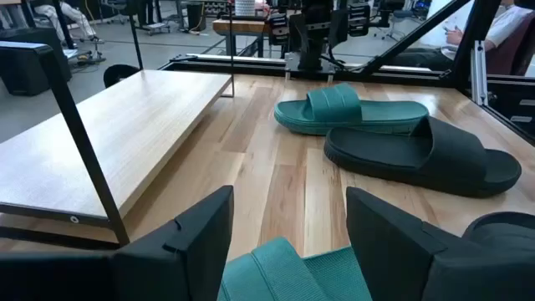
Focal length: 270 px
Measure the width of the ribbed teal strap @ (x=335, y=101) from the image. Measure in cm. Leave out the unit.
8.0
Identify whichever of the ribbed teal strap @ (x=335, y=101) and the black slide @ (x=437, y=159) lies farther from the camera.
ribbed teal strap
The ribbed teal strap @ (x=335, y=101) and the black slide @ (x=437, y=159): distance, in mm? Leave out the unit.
180
